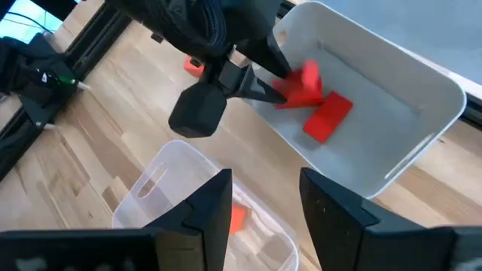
- Suppose I flip the picture like a mirror. Where does the orange-red block at (193, 68) land relative to the red block at (321, 124): left or right?
A: left B: right
- B
- Taking the top-left corner as the origin, which would have the maximum y pixel coordinate, the orange-red block at (193, 68) or the red block at (321, 124)?
A: the red block B: the orange-red block
- A
- Which way would a fan aimed from the red block at (321, 124) at the orange-red block at (193, 68) push the air, left or right as seen by the camera?
A: left B: right
- A
